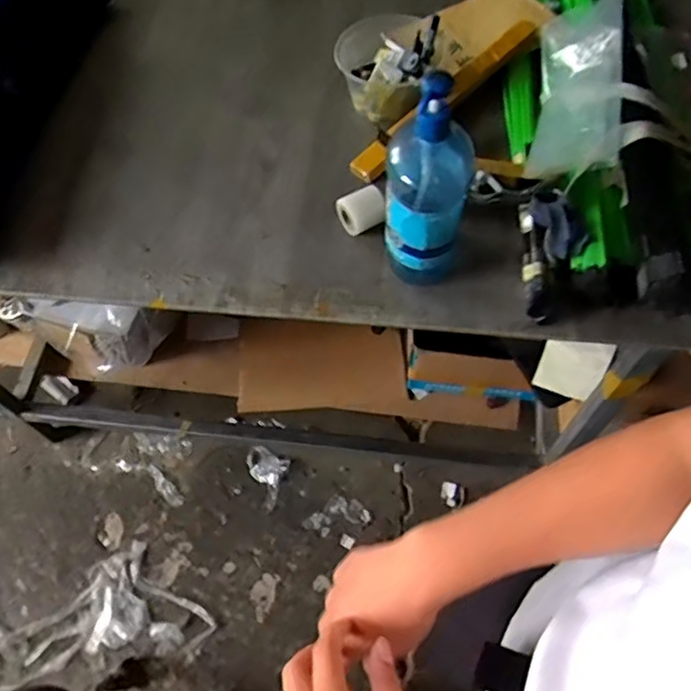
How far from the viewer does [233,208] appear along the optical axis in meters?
0.801

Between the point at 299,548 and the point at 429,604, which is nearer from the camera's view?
the point at 429,604

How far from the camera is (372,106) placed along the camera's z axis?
0.858 m

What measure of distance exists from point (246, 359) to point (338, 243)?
62.8cm

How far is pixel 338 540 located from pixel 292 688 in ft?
3.030

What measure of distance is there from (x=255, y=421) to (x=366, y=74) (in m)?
0.806

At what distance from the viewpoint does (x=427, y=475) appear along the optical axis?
1.328 meters

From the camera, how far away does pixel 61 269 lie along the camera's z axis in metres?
0.780

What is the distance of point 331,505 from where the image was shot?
1.340 meters

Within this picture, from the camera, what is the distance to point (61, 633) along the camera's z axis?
124.0 centimetres

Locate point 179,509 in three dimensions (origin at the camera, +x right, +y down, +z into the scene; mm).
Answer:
(-376, 370, 1338)

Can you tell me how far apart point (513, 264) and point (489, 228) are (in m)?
0.058

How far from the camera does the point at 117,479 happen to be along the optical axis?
1.384m

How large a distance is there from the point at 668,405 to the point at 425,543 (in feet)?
2.560

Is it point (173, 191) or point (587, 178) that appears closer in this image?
point (587, 178)

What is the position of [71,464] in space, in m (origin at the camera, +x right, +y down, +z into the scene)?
(-0.647, 0.280, 1.386)

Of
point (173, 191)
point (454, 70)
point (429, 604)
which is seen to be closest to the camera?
point (429, 604)

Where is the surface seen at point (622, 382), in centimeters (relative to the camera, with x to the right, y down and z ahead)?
(39.1, 5.2, 84.9)

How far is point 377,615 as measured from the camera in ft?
1.425

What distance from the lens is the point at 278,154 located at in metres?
0.860

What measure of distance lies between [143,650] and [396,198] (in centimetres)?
105.9

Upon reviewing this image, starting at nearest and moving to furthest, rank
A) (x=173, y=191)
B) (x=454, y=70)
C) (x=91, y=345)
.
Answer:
1. (x=173, y=191)
2. (x=454, y=70)
3. (x=91, y=345)
